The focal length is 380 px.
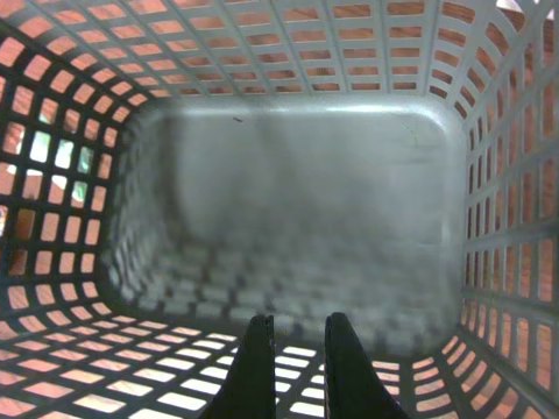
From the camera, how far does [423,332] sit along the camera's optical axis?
30.3 centimetres

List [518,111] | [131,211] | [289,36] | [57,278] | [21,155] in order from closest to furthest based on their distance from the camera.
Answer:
[518,111], [289,36], [21,155], [57,278], [131,211]

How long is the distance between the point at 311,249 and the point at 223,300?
0.100 metres

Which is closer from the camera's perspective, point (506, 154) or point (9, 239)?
point (506, 154)

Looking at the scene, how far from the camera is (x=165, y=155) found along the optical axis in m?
0.415

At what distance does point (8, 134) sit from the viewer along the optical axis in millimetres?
334

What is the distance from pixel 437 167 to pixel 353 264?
0.112m

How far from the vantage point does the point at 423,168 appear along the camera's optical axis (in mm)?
323

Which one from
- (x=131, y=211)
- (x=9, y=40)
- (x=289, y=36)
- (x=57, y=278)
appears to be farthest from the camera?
(x=131, y=211)

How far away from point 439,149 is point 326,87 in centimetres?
11.5

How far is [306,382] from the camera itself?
0.263 metres

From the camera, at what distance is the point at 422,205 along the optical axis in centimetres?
31.9

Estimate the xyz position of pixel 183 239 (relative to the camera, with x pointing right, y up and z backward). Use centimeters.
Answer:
(-9.7, -3.0, -39.3)

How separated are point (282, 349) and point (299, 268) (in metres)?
0.072

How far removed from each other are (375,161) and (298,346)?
179mm

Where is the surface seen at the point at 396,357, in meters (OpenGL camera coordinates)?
(0.097, -0.123, -0.307)

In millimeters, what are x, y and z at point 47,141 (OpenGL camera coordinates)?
(-212, 63, -358)

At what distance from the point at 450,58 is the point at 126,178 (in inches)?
13.33

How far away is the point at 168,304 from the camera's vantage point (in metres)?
0.386

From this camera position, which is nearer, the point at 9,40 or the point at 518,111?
the point at 518,111

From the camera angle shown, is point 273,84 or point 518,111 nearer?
point 518,111

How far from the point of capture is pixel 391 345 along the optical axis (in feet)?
1.018

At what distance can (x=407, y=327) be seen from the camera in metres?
0.308
